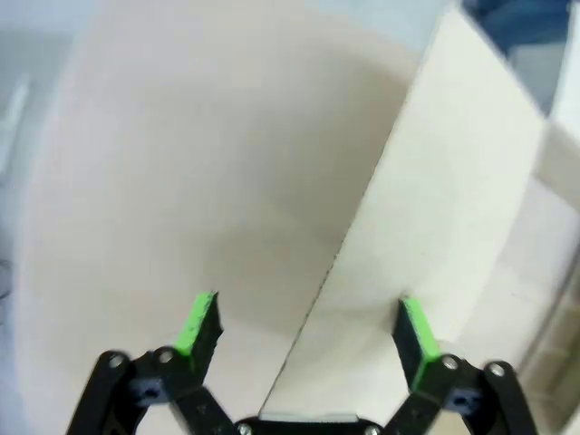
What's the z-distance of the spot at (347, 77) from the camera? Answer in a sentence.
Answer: The depth is 25.9 centimeters.
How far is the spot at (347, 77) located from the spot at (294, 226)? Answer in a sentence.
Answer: I get 13.5 centimeters.
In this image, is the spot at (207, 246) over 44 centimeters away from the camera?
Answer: no
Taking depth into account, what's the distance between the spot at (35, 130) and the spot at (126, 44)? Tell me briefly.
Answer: Just about 12.5 centimeters.
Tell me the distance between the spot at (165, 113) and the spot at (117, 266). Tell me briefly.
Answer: Straight line: 14.3 centimeters.
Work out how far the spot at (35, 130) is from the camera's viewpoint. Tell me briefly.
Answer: Roughly 24.7 centimeters.
